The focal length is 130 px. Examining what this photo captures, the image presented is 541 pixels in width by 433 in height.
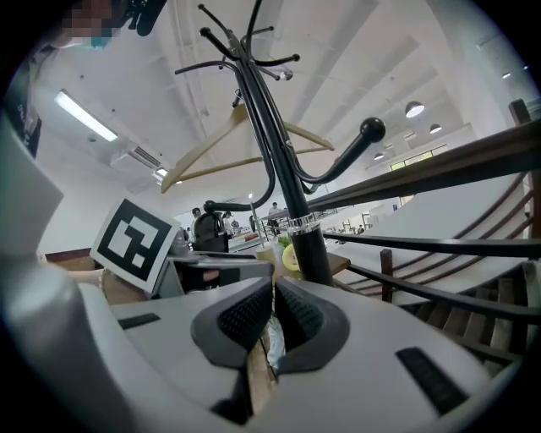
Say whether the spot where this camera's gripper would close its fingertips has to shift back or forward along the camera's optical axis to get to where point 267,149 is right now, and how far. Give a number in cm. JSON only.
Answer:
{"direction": "forward", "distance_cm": 8.2}

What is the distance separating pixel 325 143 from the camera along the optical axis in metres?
0.327

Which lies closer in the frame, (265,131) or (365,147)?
(365,147)

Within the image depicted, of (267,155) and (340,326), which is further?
(267,155)

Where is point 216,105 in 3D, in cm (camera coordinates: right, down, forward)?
(-118.5, -235.4, 209.3)

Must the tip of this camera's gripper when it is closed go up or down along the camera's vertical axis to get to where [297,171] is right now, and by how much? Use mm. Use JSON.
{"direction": "up", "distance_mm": 115}

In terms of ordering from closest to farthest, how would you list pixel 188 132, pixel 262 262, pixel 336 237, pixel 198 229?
pixel 262 262 → pixel 336 237 → pixel 198 229 → pixel 188 132

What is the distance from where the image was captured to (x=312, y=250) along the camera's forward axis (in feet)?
0.566

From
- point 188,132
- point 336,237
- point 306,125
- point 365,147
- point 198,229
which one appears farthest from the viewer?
point 306,125

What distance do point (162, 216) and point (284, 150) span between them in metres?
0.172

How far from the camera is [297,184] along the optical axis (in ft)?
0.597

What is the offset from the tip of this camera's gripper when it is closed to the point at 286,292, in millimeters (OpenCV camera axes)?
(17, 2, -23)

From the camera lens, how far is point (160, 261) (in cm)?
7.7

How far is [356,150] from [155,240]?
184 millimetres

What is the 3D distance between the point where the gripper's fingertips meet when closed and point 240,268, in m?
0.039

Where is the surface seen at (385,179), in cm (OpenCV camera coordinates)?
(34.3, -11.0, 30.6)

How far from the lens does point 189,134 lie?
2574 millimetres

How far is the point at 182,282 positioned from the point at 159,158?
4290 mm

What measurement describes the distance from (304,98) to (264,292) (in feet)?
13.243

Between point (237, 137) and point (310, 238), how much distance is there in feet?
13.406

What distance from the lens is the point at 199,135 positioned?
2.696 metres

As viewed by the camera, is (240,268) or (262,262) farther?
(262,262)

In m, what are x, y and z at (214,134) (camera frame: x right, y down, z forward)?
(-0.118, -0.165, 0.222)

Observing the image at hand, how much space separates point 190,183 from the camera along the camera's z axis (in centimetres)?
415.0

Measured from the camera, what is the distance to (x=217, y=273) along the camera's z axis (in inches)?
4.71

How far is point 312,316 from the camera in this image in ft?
0.197

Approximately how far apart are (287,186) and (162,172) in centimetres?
396.2
